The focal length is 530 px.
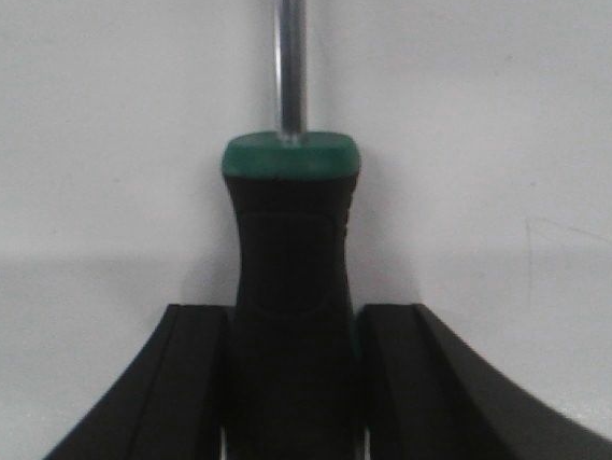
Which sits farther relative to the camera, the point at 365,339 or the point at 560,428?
the point at 365,339

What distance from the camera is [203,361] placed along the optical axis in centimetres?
9.1

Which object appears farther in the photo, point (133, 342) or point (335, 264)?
point (133, 342)

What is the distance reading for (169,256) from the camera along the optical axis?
4.58 inches

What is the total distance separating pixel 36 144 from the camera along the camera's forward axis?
11.1 centimetres

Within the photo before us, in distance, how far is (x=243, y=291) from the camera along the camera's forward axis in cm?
9.9

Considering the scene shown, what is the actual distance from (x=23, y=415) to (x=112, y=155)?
0.064m

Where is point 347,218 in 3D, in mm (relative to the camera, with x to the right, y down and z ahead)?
(8, -2, 102)

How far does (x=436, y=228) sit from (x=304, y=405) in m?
0.046

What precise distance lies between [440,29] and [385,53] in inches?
0.45

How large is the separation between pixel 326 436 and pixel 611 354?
0.222 feet

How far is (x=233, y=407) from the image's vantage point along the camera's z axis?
9.9 cm

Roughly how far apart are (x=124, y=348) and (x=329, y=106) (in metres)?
0.071

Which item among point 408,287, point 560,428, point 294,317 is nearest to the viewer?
point 560,428

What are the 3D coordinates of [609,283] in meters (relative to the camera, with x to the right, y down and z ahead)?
(0.065, 0.011, 0.117)

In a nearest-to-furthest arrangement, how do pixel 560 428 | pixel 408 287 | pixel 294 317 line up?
pixel 560 428, pixel 294 317, pixel 408 287

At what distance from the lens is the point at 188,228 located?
11.5 cm

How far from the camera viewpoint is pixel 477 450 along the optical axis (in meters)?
0.071

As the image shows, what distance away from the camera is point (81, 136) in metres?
0.110

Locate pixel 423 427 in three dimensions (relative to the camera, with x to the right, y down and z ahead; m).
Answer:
(0.017, 0.028, 0.079)

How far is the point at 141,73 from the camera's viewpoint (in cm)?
10.7

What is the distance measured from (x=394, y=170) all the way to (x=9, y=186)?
82 millimetres

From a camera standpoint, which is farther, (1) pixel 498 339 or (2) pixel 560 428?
(1) pixel 498 339
